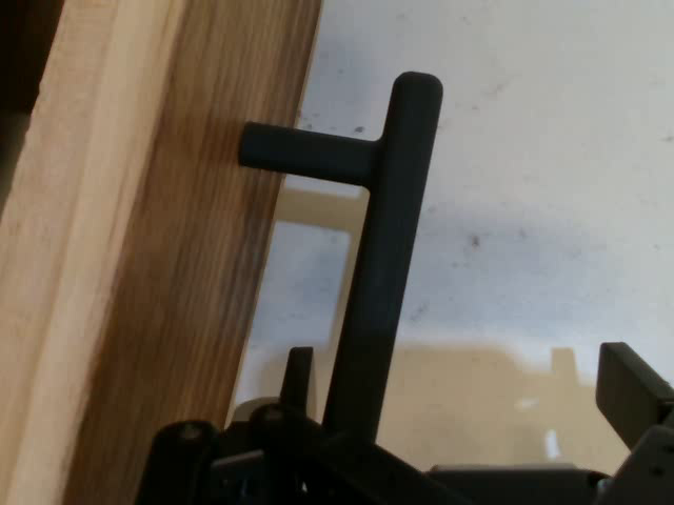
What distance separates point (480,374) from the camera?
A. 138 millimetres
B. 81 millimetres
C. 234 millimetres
C
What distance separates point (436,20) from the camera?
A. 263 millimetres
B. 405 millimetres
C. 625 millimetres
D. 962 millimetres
A
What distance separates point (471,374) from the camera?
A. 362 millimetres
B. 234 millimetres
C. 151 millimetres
B
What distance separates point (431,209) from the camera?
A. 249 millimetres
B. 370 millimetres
A
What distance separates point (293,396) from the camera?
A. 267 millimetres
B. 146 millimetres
B
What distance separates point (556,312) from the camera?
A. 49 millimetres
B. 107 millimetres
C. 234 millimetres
C
